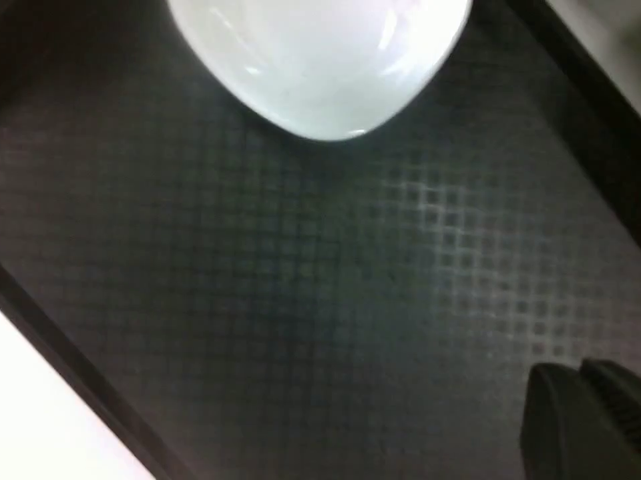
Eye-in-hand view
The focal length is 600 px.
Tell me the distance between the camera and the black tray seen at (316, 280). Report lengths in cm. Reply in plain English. Along the camera's viewing axis, the black tray seen at (316, 280) is 29.3 cm out.
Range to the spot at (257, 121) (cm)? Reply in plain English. The camera sees the spot at (257, 121) at a depth of 29.1 cm.
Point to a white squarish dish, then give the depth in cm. (322, 61), 28.9 cm
